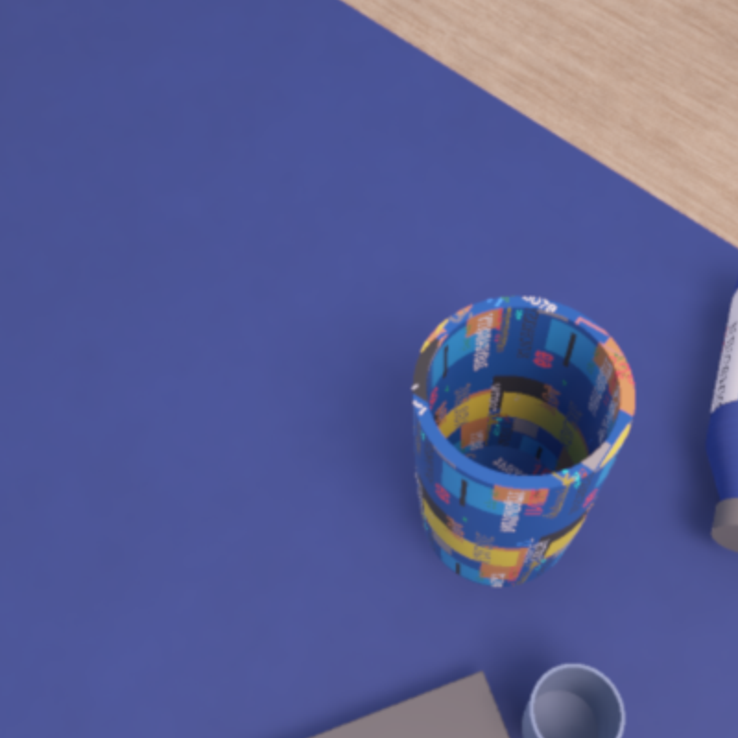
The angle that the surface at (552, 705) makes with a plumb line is 90 deg.
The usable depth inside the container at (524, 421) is 11.5 cm.
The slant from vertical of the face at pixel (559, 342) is 0 deg.
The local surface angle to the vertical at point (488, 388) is 1 deg.
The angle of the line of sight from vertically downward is 31 deg.
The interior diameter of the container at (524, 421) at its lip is 6.9 cm.
